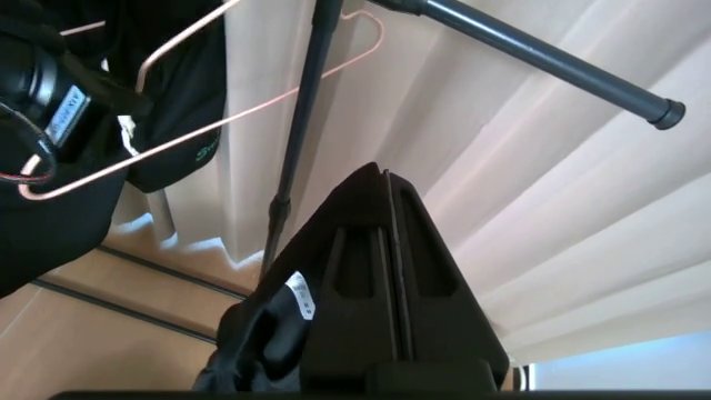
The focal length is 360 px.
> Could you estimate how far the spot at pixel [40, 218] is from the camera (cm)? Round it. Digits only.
55
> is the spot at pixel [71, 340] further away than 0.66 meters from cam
Yep.
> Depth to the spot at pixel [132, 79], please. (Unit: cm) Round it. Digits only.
52
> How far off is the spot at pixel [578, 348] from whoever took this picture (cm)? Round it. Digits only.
113
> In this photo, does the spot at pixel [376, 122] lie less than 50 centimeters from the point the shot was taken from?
Nope.
